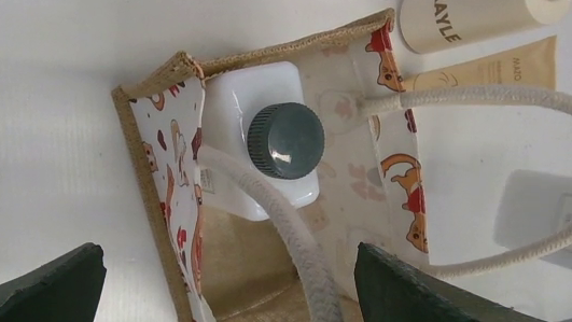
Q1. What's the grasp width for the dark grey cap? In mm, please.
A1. About 36 mm.

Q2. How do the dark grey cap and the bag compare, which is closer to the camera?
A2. Looks like the dark grey cap.

